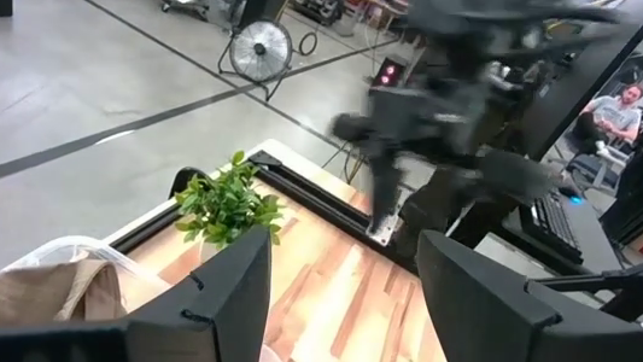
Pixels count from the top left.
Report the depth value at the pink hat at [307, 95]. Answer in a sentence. There isn't a pink hat in this view.
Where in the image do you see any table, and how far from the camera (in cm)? [342, 288], 67.8 centimeters
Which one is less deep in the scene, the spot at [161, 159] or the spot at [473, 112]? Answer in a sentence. The spot at [473, 112] is closer.
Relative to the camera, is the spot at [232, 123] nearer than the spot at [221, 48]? yes
